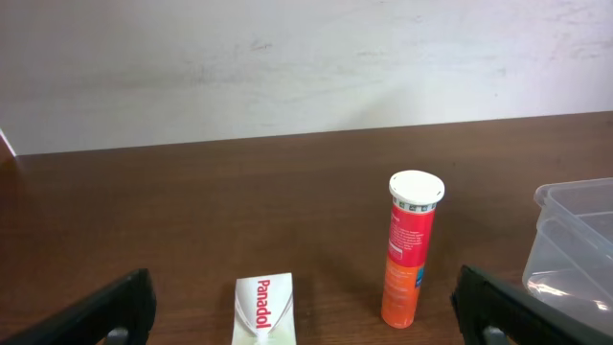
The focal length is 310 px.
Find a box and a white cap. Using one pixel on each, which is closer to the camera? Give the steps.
Box: at (262, 292), depth ≈ 26.2 cm
White cap: at (416, 187), depth ≈ 20.0 cm
Depths: 20.0 < 26.2
Closer: white cap
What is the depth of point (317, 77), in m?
0.57
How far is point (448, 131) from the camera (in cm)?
59.6
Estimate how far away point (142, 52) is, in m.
0.54
